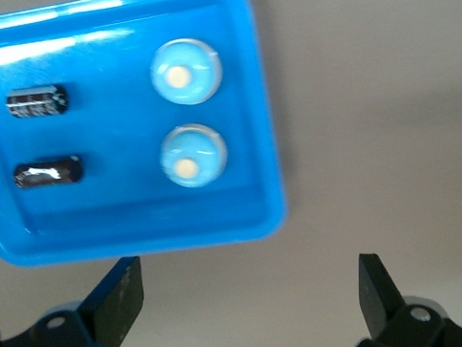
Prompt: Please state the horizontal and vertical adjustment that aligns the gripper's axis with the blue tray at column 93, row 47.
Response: It's 6.5 in to the left and 4.5 in up in the gripper's frame.

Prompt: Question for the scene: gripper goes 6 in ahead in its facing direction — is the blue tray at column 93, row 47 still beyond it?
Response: Yes.

